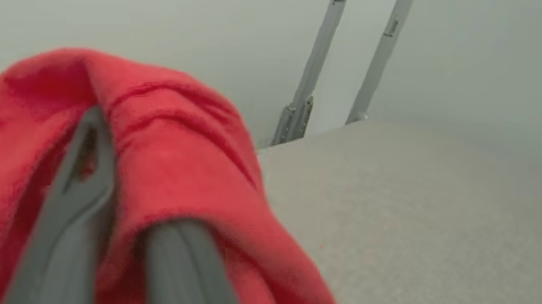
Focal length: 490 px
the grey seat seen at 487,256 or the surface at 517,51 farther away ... The surface at 517,51
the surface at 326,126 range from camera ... 117 cm
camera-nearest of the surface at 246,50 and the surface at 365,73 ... The surface at 246,50
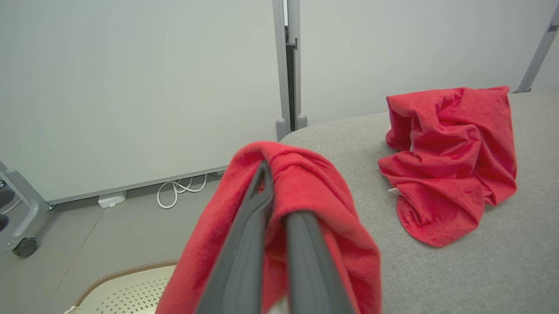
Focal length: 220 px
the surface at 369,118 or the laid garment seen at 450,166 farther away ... The surface at 369,118
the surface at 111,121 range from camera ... 67 cm
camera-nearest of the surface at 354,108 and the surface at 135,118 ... The surface at 135,118
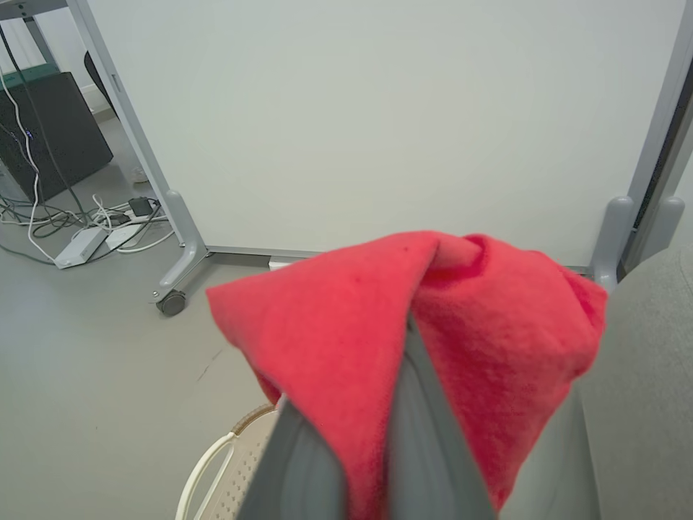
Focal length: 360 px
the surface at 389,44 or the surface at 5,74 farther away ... The surface at 5,74
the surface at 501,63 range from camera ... 52 cm
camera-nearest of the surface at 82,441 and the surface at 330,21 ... The surface at 330,21
